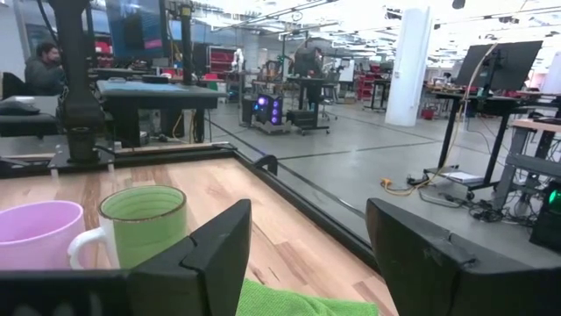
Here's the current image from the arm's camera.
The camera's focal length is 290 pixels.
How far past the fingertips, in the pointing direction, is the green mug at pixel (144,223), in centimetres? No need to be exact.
Counting only the direction the gripper points, the green mug at pixel (144,223) is ahead of the jaw tips by 14 centimetres.
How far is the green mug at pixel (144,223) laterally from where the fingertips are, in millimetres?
The lateral move that lines the hand up with the green mug at pixel (144,223) is 144 millimetres to the left.
